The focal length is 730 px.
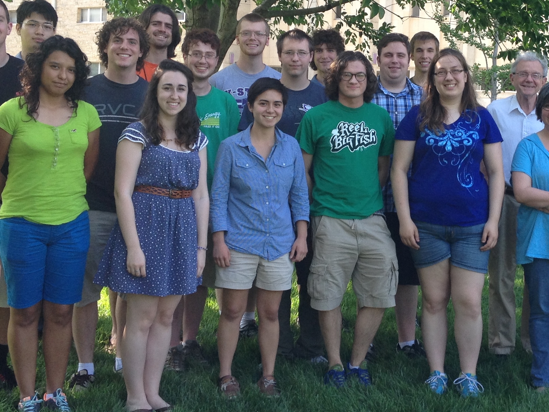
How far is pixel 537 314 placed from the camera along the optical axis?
4.53 metres

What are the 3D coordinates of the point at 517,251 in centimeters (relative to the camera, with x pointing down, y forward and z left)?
(29, 458, -153)

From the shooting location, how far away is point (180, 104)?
4.05 m

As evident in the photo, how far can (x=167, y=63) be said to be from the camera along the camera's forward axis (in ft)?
13.4

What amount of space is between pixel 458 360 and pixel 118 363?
2358 mm

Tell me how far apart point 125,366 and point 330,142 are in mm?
1828

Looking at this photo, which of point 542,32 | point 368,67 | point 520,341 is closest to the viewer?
point 368,67

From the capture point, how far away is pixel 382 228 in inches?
185

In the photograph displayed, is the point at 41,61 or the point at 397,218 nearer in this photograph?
the point at 41,61

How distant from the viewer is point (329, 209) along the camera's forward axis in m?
4.66

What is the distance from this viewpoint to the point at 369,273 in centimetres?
471

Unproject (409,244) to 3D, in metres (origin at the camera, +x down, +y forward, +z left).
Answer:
(0.24, 4.57, -0.84)

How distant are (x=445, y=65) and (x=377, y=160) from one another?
73 cm

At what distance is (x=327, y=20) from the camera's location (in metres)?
35.3

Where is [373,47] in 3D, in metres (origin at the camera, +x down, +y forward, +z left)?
(-3.06, 14.12, -1.91)

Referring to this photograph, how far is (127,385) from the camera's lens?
4091 mm

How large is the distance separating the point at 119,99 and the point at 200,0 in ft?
8.47

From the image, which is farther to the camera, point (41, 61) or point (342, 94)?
point (342, 94)

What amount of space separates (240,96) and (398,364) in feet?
7.13

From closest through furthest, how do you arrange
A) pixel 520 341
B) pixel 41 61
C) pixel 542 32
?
1. pixel 41 61
2. pixel 520 341
3. pixel 542 32

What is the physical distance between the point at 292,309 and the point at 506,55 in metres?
4.04

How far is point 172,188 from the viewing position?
404 cm
